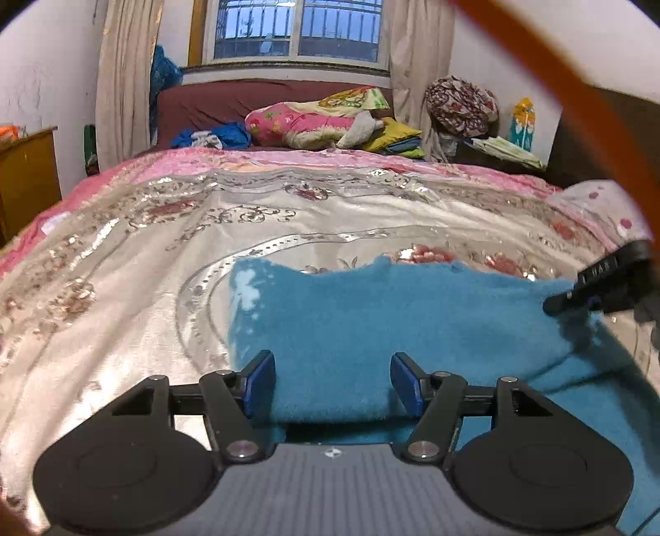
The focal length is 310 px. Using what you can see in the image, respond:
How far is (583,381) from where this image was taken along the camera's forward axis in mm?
207

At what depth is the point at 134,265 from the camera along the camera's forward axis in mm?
330

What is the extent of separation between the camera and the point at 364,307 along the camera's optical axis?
24.0 centimetres

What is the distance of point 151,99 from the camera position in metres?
1.552

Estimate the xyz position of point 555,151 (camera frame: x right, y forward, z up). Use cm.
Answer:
(114.4, 115.5, 69.2)

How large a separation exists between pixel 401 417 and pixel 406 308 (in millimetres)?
100

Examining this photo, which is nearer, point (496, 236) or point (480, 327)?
point (480, 327)

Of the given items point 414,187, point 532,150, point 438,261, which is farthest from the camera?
point 532,150

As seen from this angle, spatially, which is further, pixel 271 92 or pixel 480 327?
pixel 271 92

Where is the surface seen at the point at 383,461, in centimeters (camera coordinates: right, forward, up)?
(1.1, 5.6, -3.7)

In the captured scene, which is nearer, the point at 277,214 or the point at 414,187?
the point at 277,214

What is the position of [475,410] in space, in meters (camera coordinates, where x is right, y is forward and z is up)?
(0.047, 0.089, -0.041)

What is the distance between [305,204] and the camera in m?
0.525

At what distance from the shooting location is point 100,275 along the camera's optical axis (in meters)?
0.304

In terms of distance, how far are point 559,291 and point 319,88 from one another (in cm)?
193.4

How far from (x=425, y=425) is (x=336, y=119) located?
167.7 cm

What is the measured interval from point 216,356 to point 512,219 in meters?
0.685

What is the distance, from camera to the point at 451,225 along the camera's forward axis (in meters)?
0.515

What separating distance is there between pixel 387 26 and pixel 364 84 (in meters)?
0.560

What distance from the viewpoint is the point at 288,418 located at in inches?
5.91

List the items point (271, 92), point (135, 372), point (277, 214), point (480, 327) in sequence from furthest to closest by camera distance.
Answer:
point (271, 92), point (277, 214), point (480, 327), point (135, 372)

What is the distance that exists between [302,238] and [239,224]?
99 mm

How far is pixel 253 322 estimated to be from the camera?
20.1 cm
